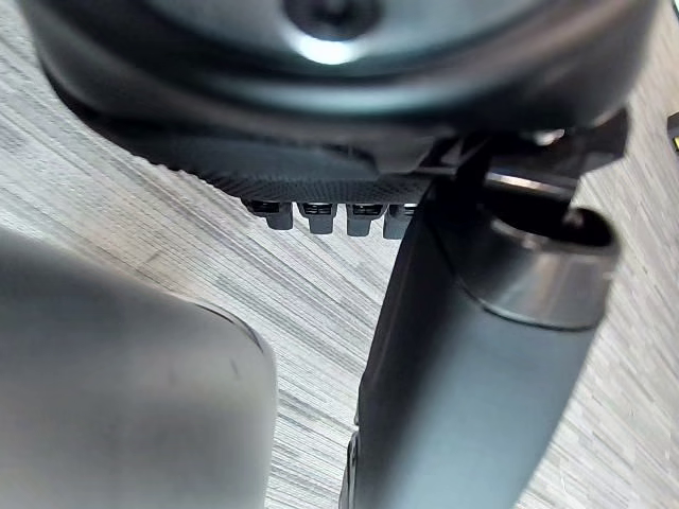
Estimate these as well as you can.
**Question:** whether the spot at 348,345 is farther from the viewer than the spot at 46,216
**Answer:** yes

**Question:** What's the z-distance of the spot at 554,382 from the camera in mm?
**Answer:** about 53 millimeters

**Question:** How far off is the spot at 292,362 from whoever took this picture in mm?
**Answer:** about 655 millimeters

**Question:** What's the distance to the spot at 193,234 from the camera position in mm?
**Answer:** about 581 millimeters

